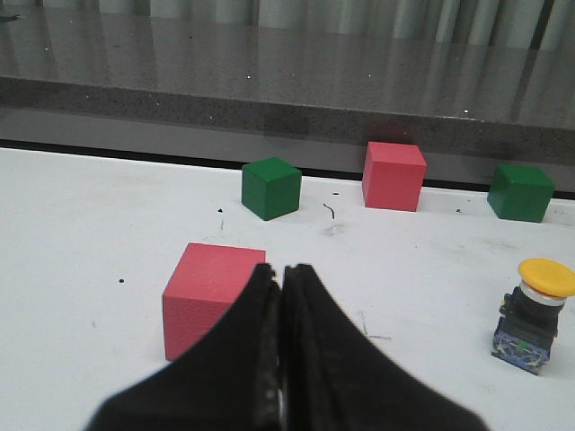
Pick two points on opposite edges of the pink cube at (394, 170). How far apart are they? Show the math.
Real span ≈ 7.8 cm
Endpoints: (391, 208), (397, 144)
Span in pixels = √((397 - 391)² + (208 - 144)²) = 64 px
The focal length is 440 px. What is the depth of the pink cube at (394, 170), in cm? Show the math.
Depth = focal length × real span / span in pixels = 440 × 7.8 / 64 = 53.6 cm
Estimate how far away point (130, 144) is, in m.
0.594
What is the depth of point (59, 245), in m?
0.416
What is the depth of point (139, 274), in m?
0.387
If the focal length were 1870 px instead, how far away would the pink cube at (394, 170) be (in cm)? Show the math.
Depth = focal length × real span / span in pixels = 1870 × 7.8 / 64 = 227.9 cm
